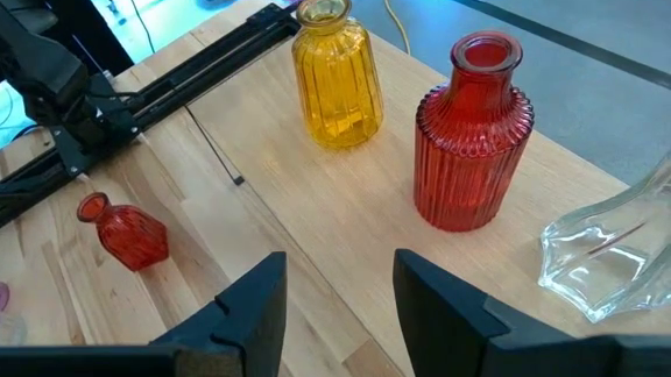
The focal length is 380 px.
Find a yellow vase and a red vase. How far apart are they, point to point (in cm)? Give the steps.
Yellow vase: pixel (333, 56), depth ≈ 25.1 cm
Red vase: pixel (475, 112), depth ≈ 18.6 cm
Gap across the image ≈ 8.4 cm
Depth gap = 25.1 − 18.6 = 6.5 cm
Straight-line distance = √(gap across the image² + depth gap²) = √(8.4² + 6.5²) = 10.6 cm
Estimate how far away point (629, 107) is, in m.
1.414
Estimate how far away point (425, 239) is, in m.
0.263
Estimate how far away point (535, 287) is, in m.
0.231
